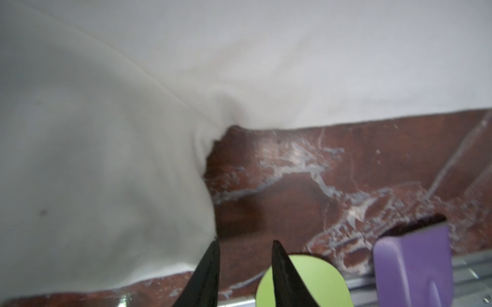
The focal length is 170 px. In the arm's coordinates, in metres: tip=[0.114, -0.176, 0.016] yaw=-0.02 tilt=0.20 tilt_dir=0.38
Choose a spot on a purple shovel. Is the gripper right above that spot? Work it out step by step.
Purple shovel: pixel (415, 265)
Where the gripper would land: (239, 233)
Error right in the image ~ 0.130 m
Error up in the image ~ -0.038 m
Image right, in the arm's axes = (cos(yaw), sin(yaw)) = (cos(-0.02), sin(-0.02)) = (1.000, -0.020)
Image up, in the arm's axes = (-sin(yaw), cos(yaw)) = (0.020, 1.000)
Move = error right * image right + error up * image up = 0.130 * (1.000, -0.020) + (-0.038) * (0.020, 1.000) = (0.129, -0.041) m
Goal = tip + move = (0.114, -0.176) + (0.129, -0.041) = (0.243, -0.217) m
Distance to move = sqrt(0.129**2 + (-0.041)**2) = 0.135 m
Lined up (within 0.02 m)? 0.135 >= 0.02, so no
